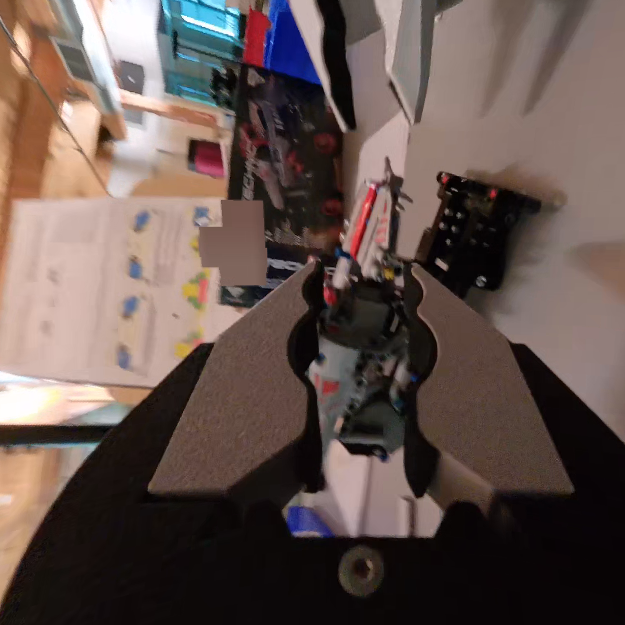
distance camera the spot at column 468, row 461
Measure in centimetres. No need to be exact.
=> 6 cm.
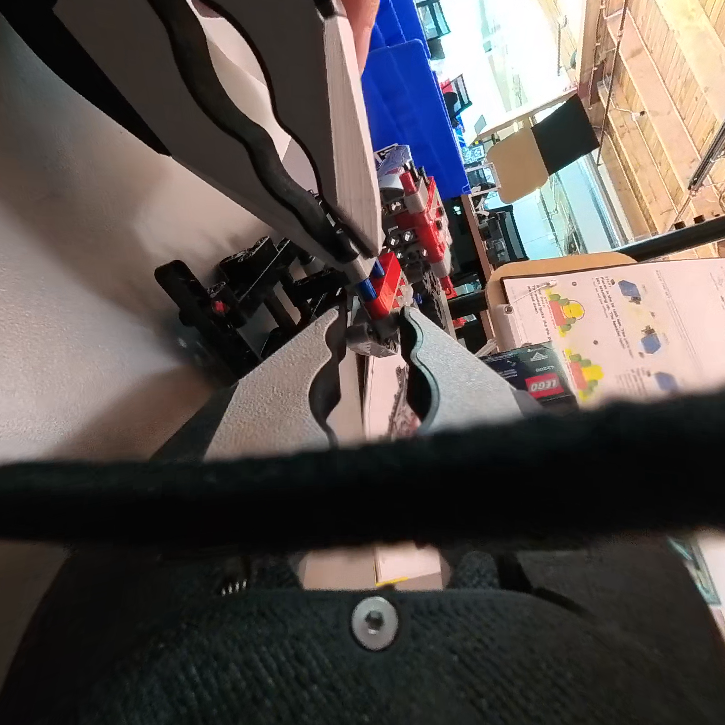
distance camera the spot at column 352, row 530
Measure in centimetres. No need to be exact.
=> 6 cm.
